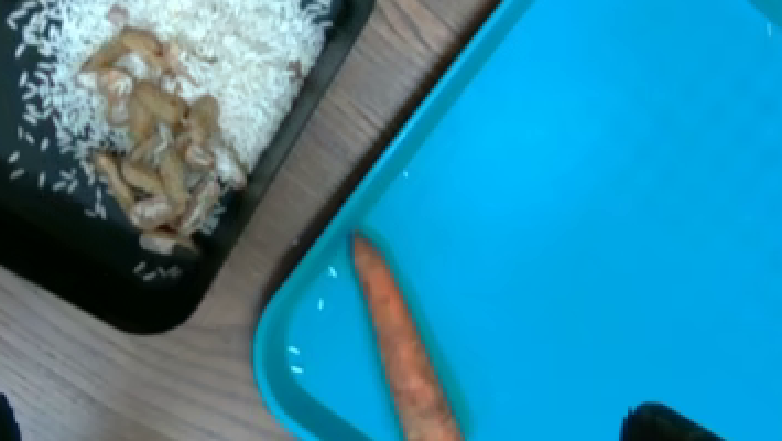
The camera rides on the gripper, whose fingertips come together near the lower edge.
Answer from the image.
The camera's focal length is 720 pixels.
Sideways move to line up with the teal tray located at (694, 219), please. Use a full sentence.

In the left-right direction, the teal tray is displaced from the claw by 18.0 centimetres to the right.

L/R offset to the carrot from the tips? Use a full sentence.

Compared with the fingertips, the carrot sits off to the side by 4.6 centimetres to the right.

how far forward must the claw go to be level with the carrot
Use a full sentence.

The forward offset of the carrot from the gripper's fingertips along the approach axis is 17.2 centimetres.

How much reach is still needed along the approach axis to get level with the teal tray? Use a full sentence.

Looking down the gripper's axis, the fingertips are behind the teal tray by 22.9 centimetres.

